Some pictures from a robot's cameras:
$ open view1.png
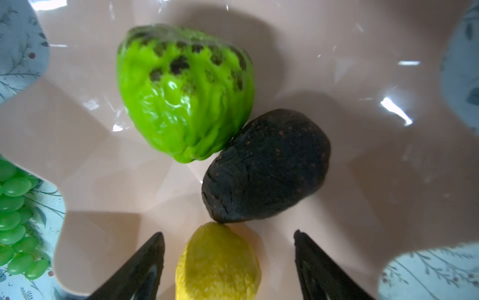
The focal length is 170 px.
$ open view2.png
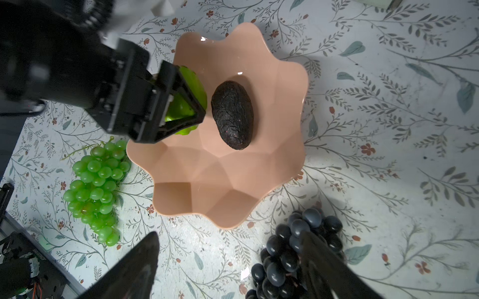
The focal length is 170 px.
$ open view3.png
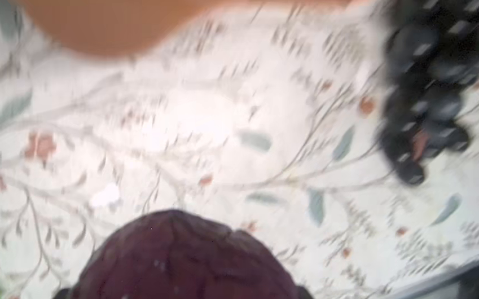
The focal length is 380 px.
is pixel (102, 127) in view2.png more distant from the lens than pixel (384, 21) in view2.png No.
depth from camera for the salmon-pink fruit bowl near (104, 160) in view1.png 5.0 inches.
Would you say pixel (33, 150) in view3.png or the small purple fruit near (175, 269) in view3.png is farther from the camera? Pixel (33, 150) in view3.png.
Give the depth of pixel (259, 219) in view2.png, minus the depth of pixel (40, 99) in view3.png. 2.8 inches.
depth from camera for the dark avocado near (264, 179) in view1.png 3.2 inches.
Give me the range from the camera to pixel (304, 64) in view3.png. 8.6 inches.
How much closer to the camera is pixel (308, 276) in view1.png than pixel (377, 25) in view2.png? 5.8 inches.
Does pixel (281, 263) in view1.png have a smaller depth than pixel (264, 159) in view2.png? Yes.
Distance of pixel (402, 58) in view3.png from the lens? 8.4 inches.
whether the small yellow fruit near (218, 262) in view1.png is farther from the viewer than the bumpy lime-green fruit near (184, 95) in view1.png Yes.
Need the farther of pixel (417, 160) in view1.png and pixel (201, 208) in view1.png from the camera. Pixel (201, 208) in view1.png.
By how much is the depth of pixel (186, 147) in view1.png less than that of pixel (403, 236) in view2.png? 4.4 inches.
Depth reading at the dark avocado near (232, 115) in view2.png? 8.5 inches.
